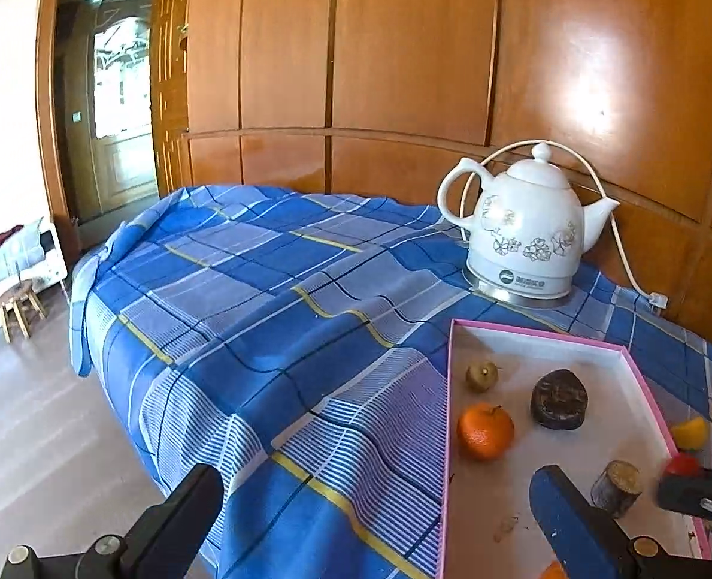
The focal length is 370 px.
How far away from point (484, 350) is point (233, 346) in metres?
0.234

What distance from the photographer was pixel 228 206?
29.35 inches

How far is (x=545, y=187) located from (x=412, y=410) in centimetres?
30.3

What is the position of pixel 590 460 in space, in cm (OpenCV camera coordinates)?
(17.5, 12.0, 21.1)

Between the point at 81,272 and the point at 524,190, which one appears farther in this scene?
the point at 81,272

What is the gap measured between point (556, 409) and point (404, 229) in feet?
1.469

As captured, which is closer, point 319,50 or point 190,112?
point 319,50

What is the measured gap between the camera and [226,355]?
0.312 metres

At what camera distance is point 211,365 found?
29.7 cm

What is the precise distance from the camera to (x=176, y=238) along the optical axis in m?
0.634

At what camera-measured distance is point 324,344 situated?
12.23 inches

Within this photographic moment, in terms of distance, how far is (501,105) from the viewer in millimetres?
535

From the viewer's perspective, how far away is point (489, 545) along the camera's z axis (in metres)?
0.164

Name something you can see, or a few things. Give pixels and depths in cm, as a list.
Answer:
- tomato (681,465): 16.4 cm

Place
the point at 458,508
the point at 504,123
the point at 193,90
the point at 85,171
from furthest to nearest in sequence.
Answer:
the point at 85,171 → the point at 193,90 → the point at 504,123 → the point at 458,508

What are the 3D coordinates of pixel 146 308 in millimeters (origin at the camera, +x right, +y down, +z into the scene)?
(-262, 14, 408)

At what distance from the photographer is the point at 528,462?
0.708ft

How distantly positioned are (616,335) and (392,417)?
31.7cm
